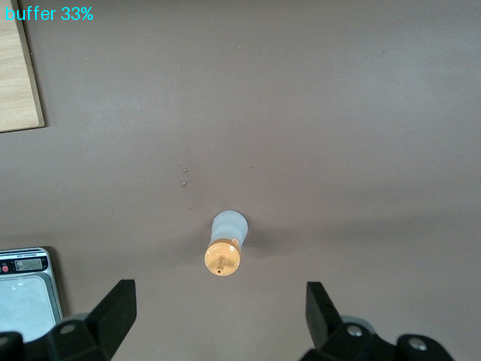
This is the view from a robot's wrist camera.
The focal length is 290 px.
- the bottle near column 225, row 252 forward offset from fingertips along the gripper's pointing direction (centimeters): 25.2
